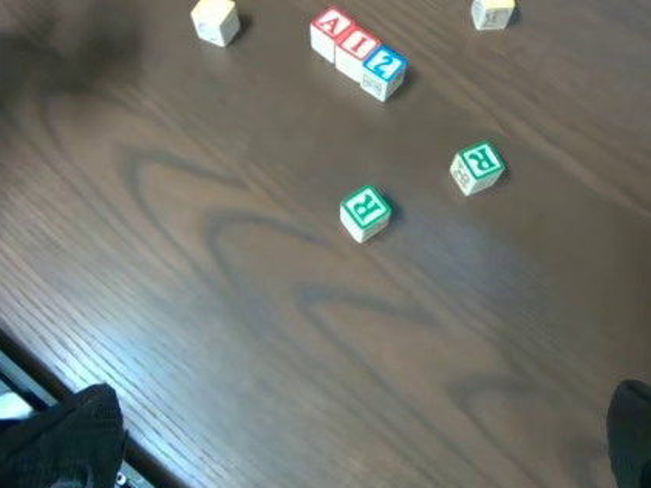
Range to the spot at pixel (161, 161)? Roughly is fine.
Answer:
That's 44 cm.
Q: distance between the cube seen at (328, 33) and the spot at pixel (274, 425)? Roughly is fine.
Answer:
The distance is about 33 cm.
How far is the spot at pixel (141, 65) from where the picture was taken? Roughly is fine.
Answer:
The depth is 47 cm.
